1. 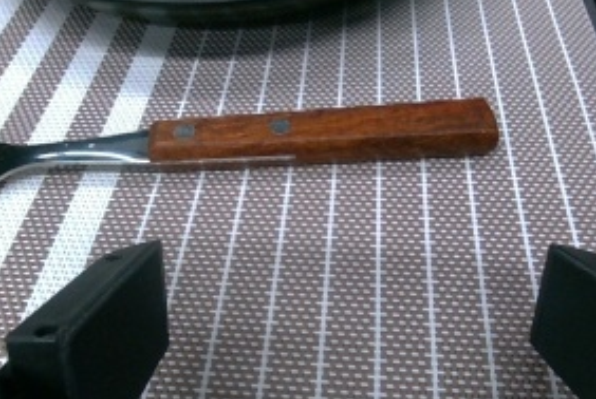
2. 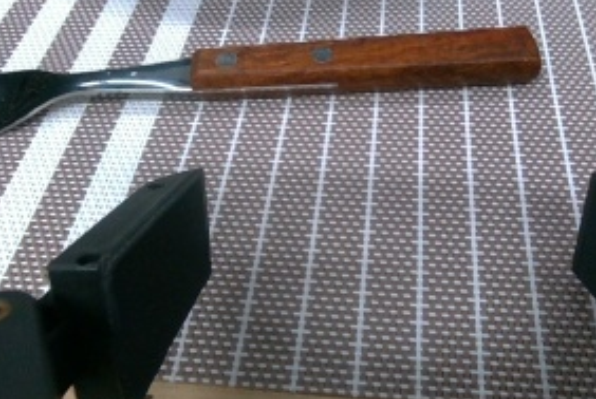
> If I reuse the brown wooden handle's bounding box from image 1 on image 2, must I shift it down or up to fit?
up
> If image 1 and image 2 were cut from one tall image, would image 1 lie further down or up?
up
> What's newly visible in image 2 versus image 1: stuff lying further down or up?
down
